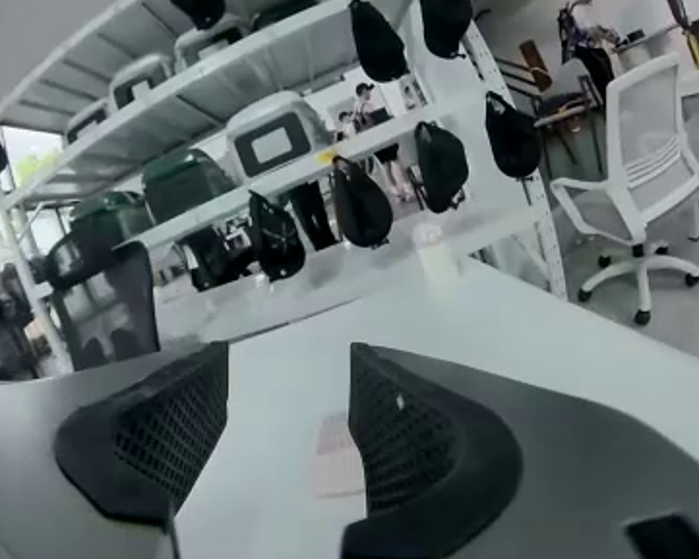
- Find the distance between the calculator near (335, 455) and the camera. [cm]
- about 34.6 cm
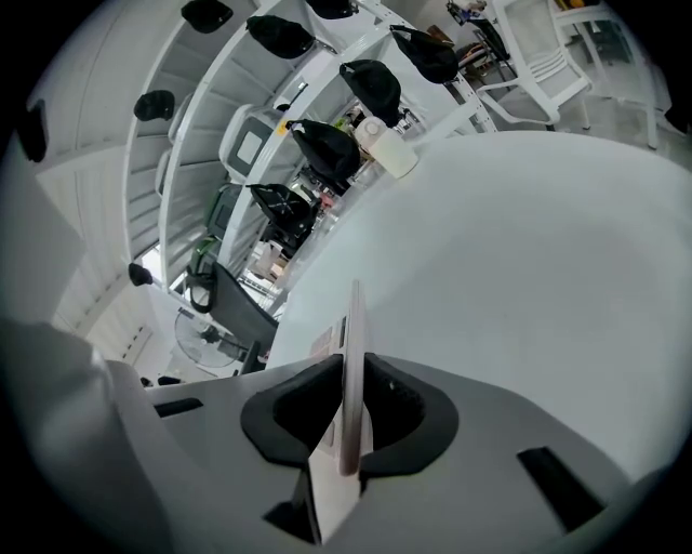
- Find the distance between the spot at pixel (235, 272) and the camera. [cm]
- about 117.7 cm
